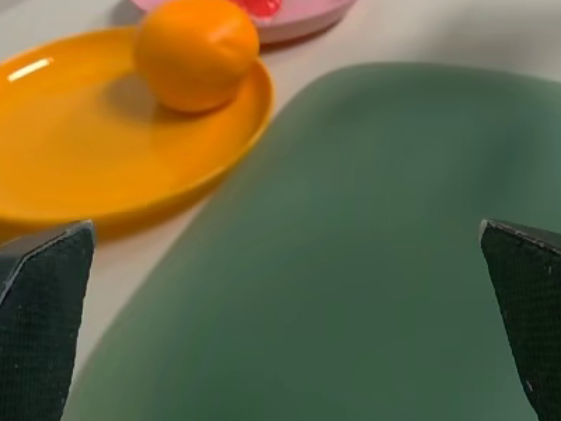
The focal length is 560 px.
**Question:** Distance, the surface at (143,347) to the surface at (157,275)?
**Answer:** 3.7 cm

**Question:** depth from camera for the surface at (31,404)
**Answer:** 7.1 cm

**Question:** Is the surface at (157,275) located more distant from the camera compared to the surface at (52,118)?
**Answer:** no

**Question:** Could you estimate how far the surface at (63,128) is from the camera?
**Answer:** 32.0 cm

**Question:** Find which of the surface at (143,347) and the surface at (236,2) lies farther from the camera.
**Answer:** the surface at (236,2)

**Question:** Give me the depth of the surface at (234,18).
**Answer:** 29.7 cm

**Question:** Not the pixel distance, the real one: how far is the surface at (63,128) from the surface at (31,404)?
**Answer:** 27.7 cm

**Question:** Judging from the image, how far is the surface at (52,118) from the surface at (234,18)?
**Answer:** 12.8 cm

